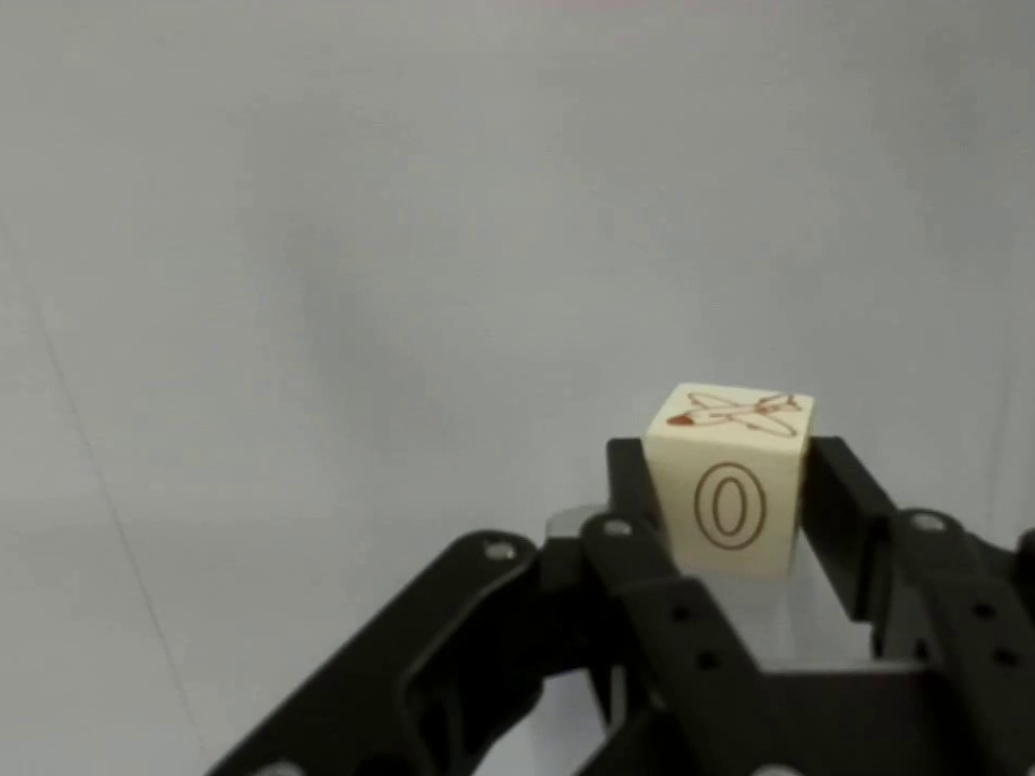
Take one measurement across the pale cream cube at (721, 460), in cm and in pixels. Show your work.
Physical size ≈ 4.0 cm
Endpoints: (708, 570), (731, 386)
Size in the image = √((731 − 708)² + (570 − 386)²) = 185 px
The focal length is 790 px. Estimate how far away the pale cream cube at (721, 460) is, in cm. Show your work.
Depth = focal length × physical size / size in the image = 790 × 4.0 / 185 = 17.1 cm
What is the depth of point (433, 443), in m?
0.168
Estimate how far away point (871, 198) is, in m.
0.260
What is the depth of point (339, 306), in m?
0.147
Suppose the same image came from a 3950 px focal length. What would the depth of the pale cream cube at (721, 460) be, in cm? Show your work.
Depth = focal length × physical size / size in the image = 3950 × 4.0 / 185 = 85.4 cm
